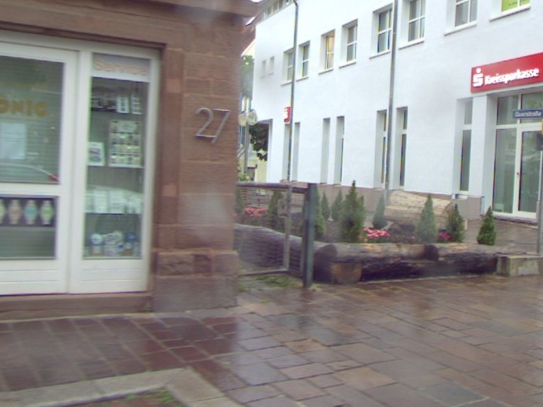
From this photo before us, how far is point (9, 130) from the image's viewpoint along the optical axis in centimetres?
586

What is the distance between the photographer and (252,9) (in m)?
6.48

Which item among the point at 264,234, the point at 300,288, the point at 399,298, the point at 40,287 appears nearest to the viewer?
the point at 40,287

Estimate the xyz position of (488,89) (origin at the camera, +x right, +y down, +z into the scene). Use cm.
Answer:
(569, -289, 1746)

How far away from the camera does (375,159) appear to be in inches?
924

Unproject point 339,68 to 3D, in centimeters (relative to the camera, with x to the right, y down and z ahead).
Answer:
(267, -508, 2615)

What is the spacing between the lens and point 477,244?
915cm

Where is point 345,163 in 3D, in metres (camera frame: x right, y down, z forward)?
(2.79, -1.46, 25.36)

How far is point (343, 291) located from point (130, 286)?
8.78 ft

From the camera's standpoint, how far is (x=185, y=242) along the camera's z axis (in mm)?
6339

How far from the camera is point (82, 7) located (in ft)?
19.0

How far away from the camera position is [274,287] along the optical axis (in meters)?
7.66

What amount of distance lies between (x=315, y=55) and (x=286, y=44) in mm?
4156

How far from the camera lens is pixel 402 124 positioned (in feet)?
70.3

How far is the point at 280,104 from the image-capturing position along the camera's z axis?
32569 millimetres

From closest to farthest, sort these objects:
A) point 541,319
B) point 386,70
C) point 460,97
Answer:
point 541,319, point 460,97, point 386,70

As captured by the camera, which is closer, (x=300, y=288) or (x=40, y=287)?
(x=40, y=287)

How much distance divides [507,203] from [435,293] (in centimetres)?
1056

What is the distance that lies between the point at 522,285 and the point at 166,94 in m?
4.97

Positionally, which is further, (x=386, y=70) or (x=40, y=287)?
(x=386, y=70)

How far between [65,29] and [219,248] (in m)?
2.35

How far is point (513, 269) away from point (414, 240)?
1.45 meters

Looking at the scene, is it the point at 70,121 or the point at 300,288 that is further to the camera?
the point at 300,288
